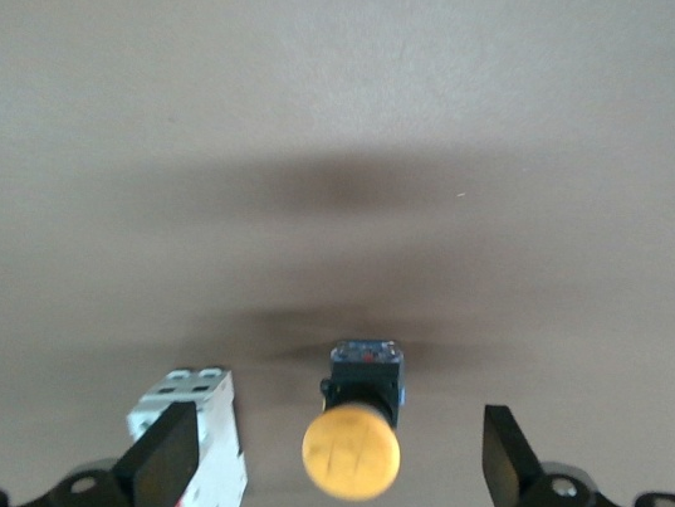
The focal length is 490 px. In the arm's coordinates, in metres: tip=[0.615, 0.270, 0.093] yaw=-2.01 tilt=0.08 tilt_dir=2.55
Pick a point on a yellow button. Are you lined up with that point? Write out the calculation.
Yellow button: pixel (351, 448)
Going straight down, the gripper lands at: (357, 319)
Error right in the picture ≈ 0.001 m
Error up in the picture ≈ -0.023 m
Picture right, in the arm's axes = (cos(yaw), sin(yaw)) = (cos(-2.01), sin(-2.01)) = (-0.425, -0.905)
Picture up, in the arm's axes = (-sin(yaw), cos(yaw)) = (0.905, -0.425)
Move = error right × picture right + error up × picture up = 0.001 × (-0.425, -0.905) + (-0.023) × (0.905, -0.425) = (-0.021, 0.009) m
Target = tip + move = (0.615, 0.270) + (-0.021, 0.009) = (0.594, 0.279) m
Length of the move = √((-0.021)² + 0.009²) = 0.023 m
Lined up (within 0.02 m)? 0.023 ≥ 0.02, so no
